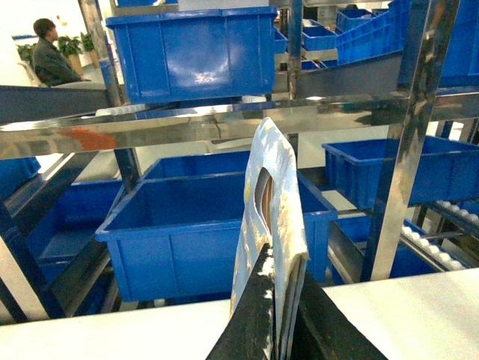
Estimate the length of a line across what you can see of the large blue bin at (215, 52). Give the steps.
True size ≈ 31.5 cm
Opposite edges: (120, 61), (274, 48)
Apparent size = √((274 - 120)² + (61 - 48)²) = 155 px
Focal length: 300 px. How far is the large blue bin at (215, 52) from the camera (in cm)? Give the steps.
Depth = focal length · true size / apparent size = 300 · 31.5 / 155 = 61.0 cm
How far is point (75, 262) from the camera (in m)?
0.708
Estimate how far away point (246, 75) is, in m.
0.644
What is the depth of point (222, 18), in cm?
59.7
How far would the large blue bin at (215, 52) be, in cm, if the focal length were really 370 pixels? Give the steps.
Depth = focal length · true size / apparent size = 370 · 31.5 / 155 = 75.2 cm
